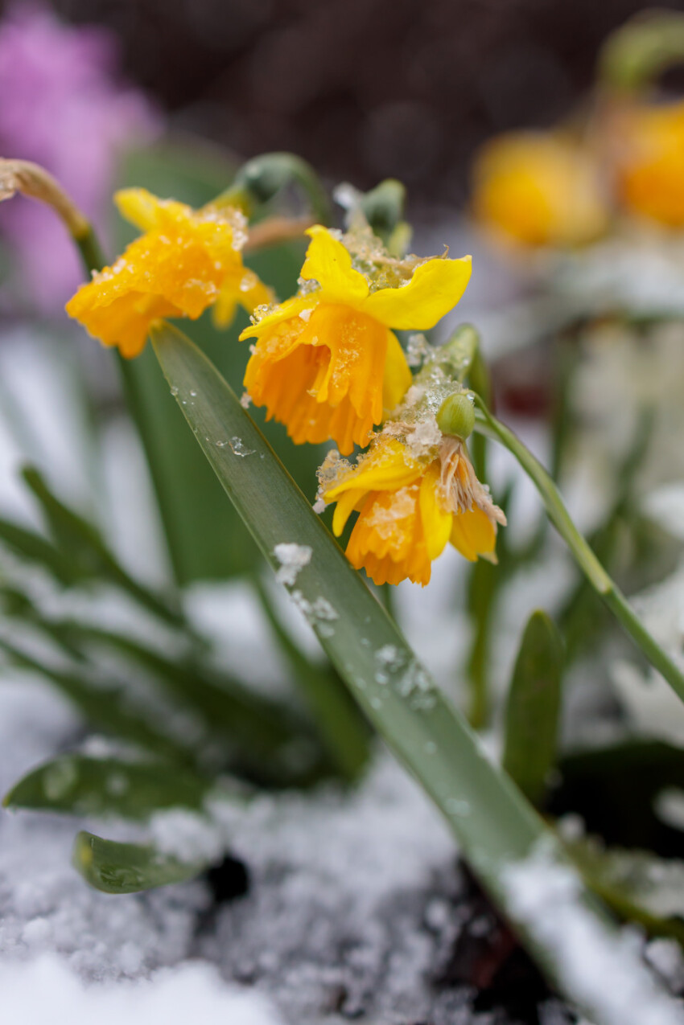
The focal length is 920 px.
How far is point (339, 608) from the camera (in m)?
0.16
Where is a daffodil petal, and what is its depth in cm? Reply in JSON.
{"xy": [422, 295], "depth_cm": 15.6}
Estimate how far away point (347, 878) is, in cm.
22.5
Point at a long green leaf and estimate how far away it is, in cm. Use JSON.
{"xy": [363, 643], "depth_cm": 15.5}
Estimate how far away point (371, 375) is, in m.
0.16
